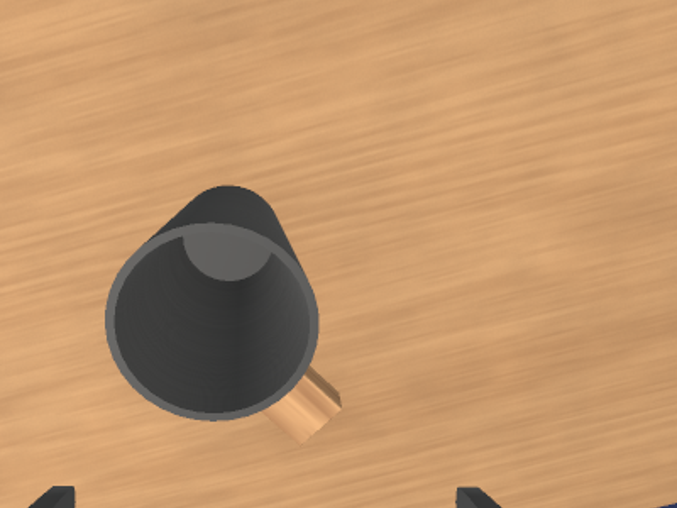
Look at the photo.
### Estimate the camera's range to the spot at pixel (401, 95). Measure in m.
0.308 m

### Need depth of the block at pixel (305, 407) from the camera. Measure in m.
0.330 m

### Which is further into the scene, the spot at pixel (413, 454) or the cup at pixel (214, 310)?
the spot at pixel (413, 454)

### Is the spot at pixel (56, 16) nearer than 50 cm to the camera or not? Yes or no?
yes

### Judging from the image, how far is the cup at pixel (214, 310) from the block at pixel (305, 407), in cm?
7.2 cm

